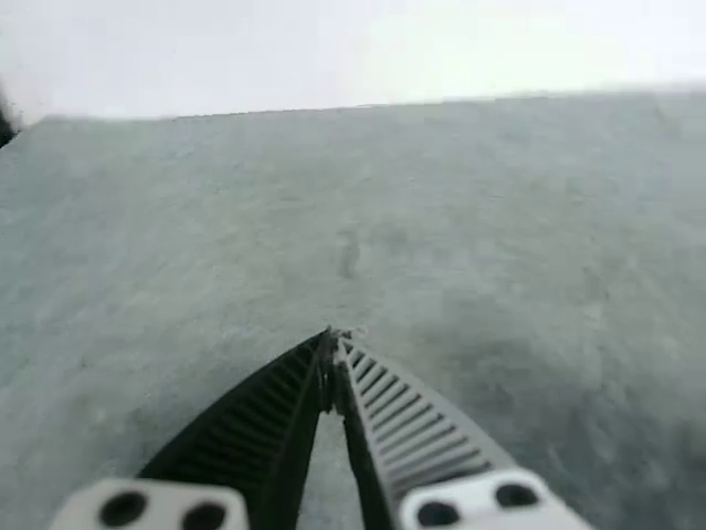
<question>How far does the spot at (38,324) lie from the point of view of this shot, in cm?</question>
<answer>Somewhere near 25.0 centimeters.</answer>
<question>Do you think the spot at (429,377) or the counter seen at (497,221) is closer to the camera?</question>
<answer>That's the spot at (429,377).</answer>
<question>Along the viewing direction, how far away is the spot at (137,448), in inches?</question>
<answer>About 7.8 inches from the camera.</answer>
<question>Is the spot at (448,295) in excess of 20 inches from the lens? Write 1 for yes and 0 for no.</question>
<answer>0</answer>
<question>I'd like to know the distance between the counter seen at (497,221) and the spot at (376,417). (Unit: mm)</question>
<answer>Close to 207 millimeters.</answer>
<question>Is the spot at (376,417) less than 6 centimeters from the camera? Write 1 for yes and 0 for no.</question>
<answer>0</answer>
